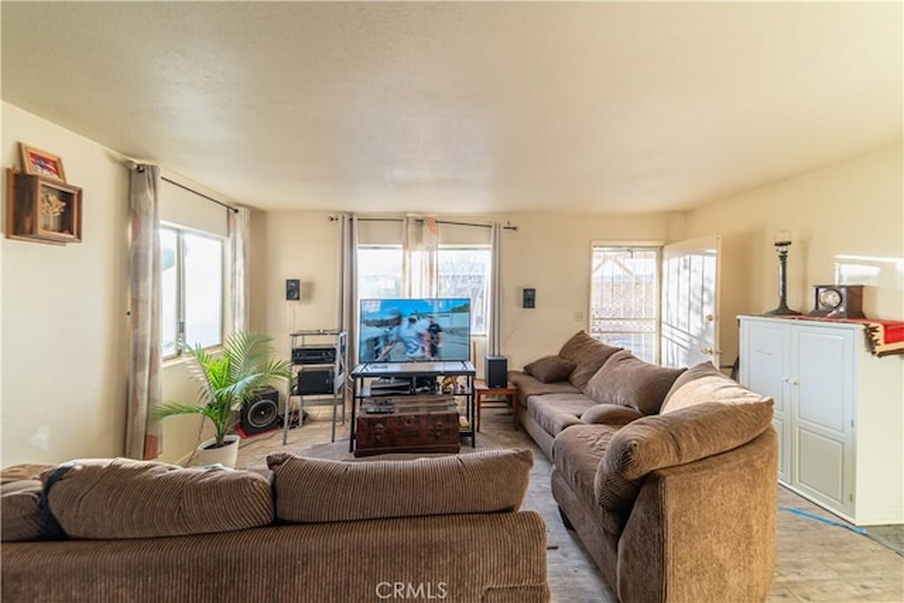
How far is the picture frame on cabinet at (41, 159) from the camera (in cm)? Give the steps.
Edge pixels: (18, 155), (65, 173)
Actual span ≈ 27.1 cm
Apparent span = √((65 - 18)² + (173 - 155)²) = 50 px
Focal length ≈ 350 px
Depth = focal length × actual span / apparent span = 350 × 27.1 / 50 = 189.7 cm
